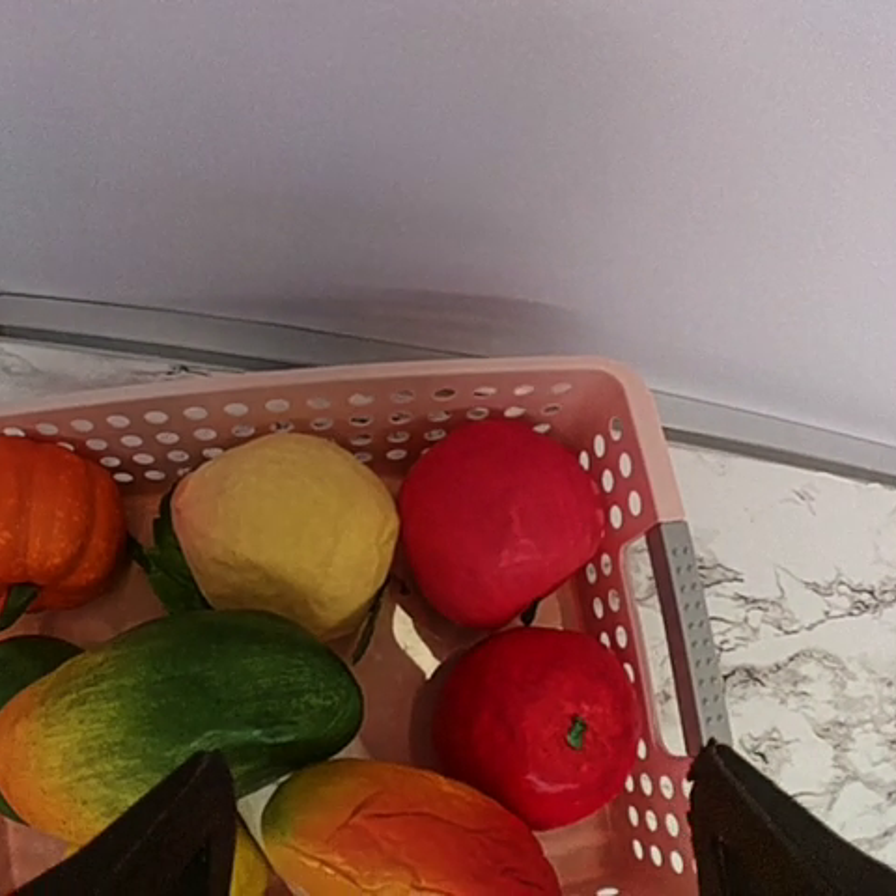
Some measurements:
1. Were the red fruit near (501, 508) swapped with the cream speckled pear near (284, 523), would the red fruit near (501, 508) move toward the right side of the frame?
no
2. Would choosing the red fruit near (501, 508) be an error if the request was for whichever of the red fruit near (501, 508) and the cream speckled pear near (284, 523) is further left in the image?
yes
